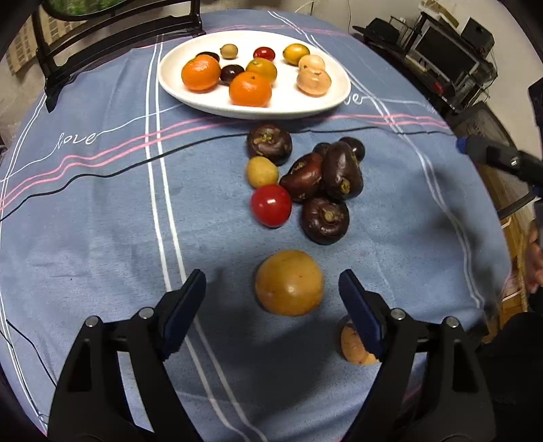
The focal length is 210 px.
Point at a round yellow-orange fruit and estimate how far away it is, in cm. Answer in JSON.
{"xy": [288, 282], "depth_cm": 12.0}
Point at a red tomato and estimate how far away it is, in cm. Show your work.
Pixel: (270, 204)
Edges: (256, 188), (285, 221)
Apparent span = sqrt((285 - 256)^2 + (221 - 188)^2) = 44 px
Actual span ≈ 3.3 cm
Depth = focal length * actual span / apparent span = 210 * 3.3 / 44 = 15.8 cm
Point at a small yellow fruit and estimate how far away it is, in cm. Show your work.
Pixel: (261, 171)
Edges: (246, 175), (277, 167)
Apparent span = sqrt((277 - 246)^2 + (175 - 167)^2) = 32 px
Actual span ≈ 2.6 cm
Depth = focal length * actual span / apparent span = 210 * 2.6 / 32 = 17.1 cm
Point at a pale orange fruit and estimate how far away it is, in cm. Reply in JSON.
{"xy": [353, 346], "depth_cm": 11.4}
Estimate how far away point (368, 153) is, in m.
0.214
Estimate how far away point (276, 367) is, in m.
0.120
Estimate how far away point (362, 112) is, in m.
0.248
